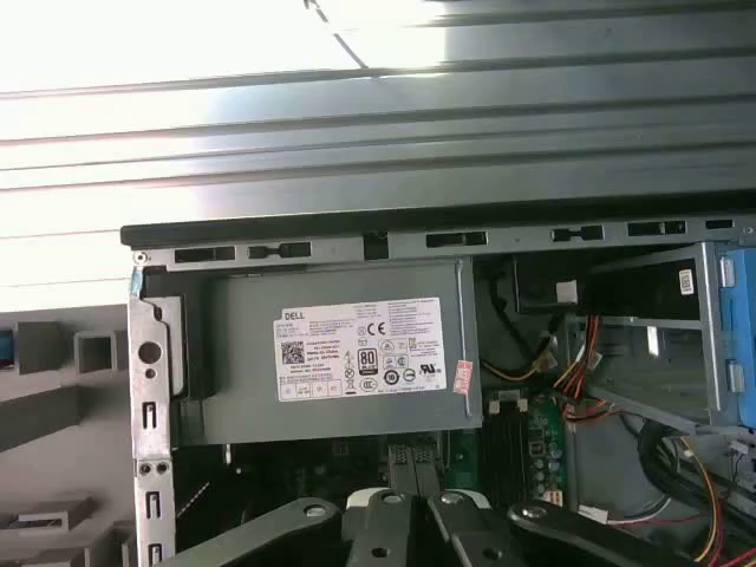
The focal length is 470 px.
How far does the camera sit from the power-supply box? A rough figure will do. -> About 215 millimeters.
Width of the power-supply box please. A rough figure will do. -> About 77 millimeters.
Any idea how far the disk at (742, 332) is from the power-supply box at (341, 353)? A rough figure will do. -> About 181 millimeters.
